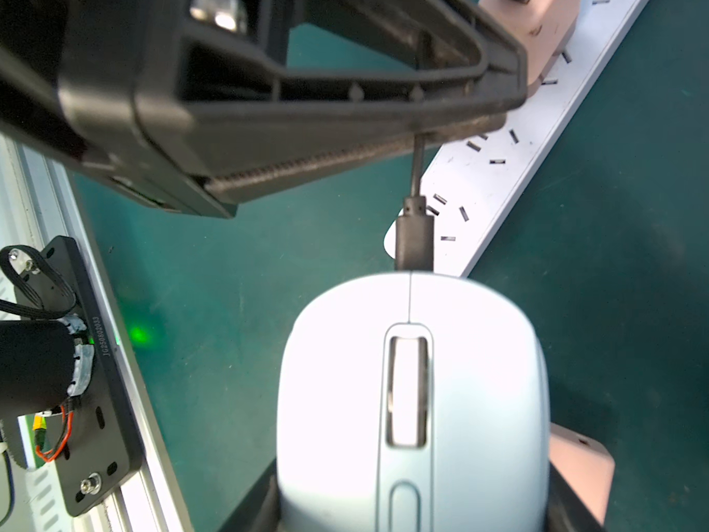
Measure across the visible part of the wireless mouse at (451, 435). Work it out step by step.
Actual span ≈ 5.7 cm
Edges: (277, 435), (549, 435)
Span in the image = 549 - 277 = 272 px
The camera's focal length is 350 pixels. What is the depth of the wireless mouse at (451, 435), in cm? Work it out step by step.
Distance from the camera = focal length * actual span / span in the image = 350 * 5.7 / 272 = 7.3 cm
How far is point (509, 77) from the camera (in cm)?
9.0
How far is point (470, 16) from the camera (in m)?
0.086
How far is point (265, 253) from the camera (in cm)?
23.9
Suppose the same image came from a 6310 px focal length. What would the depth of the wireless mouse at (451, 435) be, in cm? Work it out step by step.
Distance from the camera = focal length * actual span / span in the image = 6310 * 5.7 / 272 = 132.2 cm
